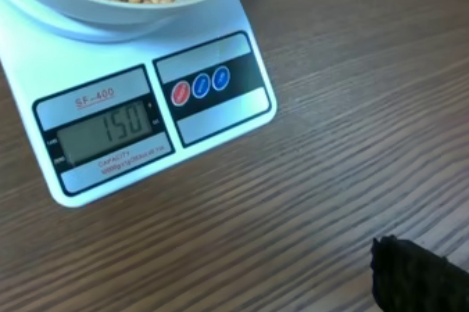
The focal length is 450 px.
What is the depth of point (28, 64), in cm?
24.3
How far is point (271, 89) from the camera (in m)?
0.295
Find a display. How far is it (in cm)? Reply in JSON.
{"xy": [111, 128], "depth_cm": 25.5}
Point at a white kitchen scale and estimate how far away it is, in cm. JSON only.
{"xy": [139, 93], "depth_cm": 26.3}
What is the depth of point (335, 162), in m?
0.319
